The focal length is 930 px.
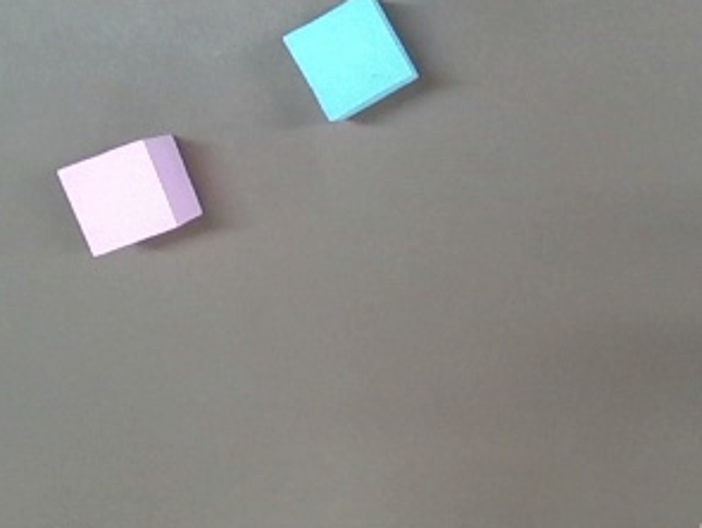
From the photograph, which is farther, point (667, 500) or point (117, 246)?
point (667, 500)

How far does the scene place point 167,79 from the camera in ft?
2.110

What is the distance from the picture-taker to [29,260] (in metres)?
0.680

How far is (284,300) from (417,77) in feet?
0.599

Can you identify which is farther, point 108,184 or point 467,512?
point 467,512

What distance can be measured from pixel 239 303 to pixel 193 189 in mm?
86

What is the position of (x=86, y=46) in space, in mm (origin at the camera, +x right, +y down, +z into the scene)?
(-180, -150, 646)

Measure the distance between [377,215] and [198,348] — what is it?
162mm

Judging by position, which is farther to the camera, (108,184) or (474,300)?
(474,300)

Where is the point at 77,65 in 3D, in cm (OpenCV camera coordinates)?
(-18.7, -13.7, 64.9)

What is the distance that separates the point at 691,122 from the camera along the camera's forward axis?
1.982ft

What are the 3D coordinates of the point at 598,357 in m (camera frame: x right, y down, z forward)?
(0.175, 0.066, 0.642)

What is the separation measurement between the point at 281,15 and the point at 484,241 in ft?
0.677

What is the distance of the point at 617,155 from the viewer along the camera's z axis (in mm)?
614

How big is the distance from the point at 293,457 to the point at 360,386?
7.4 centimetres

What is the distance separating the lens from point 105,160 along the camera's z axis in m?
0.596

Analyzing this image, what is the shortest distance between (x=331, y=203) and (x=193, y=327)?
13.5 cm

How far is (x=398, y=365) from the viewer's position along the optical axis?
2.167ft

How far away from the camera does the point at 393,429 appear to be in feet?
2.197

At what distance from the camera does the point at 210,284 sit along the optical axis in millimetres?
666

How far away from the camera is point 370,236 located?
0.646 m
